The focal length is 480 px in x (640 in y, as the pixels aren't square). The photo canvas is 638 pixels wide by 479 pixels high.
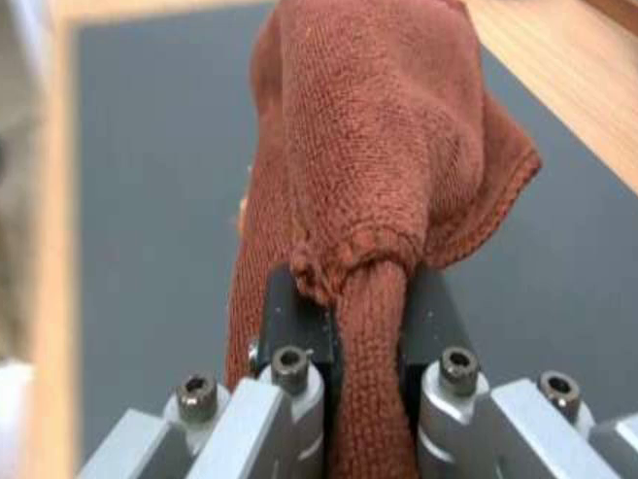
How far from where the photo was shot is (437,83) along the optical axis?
150mm

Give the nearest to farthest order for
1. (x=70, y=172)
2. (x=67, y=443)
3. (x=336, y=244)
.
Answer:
(x=336, y=244)
(x=67, y=443)
(x=70, y=172)

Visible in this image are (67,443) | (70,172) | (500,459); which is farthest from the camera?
(70,172)

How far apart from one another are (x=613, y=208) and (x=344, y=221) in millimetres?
328

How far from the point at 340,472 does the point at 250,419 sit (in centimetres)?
2.8

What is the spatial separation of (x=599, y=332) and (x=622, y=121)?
210mm

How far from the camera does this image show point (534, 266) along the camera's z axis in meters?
0.320

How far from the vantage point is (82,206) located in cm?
32.9

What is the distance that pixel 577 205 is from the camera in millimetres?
358

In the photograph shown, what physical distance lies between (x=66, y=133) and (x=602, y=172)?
432mm

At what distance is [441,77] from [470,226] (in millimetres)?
38

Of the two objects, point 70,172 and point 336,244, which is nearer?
point 336,244

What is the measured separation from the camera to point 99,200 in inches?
13.15

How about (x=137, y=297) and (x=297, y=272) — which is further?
(x=137, y=297)

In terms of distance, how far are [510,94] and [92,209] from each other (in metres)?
0.365

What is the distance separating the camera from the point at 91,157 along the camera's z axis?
0.360 m

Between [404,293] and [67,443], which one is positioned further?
[67,443]

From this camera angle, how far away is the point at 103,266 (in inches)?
11.79

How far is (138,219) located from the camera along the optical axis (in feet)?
1.070

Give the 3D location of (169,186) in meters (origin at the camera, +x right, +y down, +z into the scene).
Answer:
(-0.110, -0.030, 0.346)

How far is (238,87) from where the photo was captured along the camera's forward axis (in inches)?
16.73

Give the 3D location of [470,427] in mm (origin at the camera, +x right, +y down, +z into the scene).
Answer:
(27, 25, 85)

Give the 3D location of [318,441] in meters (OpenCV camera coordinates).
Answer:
(0.000, 0.030, 0.092)
